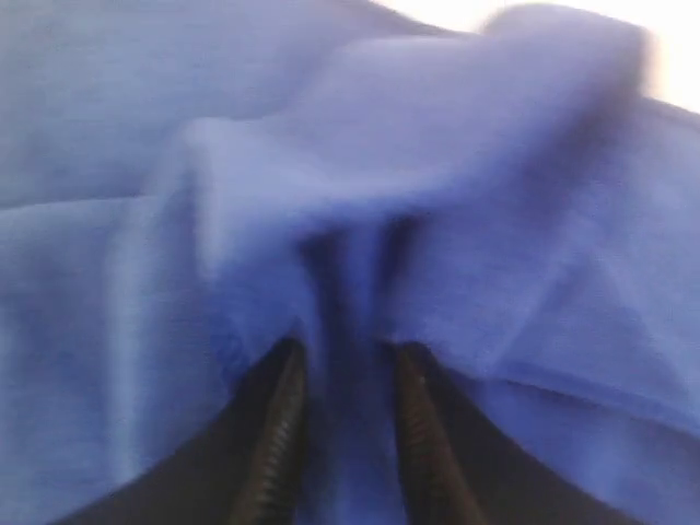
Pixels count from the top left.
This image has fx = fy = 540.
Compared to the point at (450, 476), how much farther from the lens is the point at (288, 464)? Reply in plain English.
The additional distance from the camera to the point at (288, 464), beyond the point at (450, 476), is 2.7 centimetres.
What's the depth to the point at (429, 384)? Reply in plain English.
The z-distance from the camera to the point at (429, 384) is 9.5 centimetres.
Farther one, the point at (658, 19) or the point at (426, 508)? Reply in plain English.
Of the two, the point at (658, 19) and the point at (426, 508), the farther is the point at (658, 19).
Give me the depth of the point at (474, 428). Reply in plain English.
The camera sees the point at (474, 428) at a depth of 8.3 centimetres.
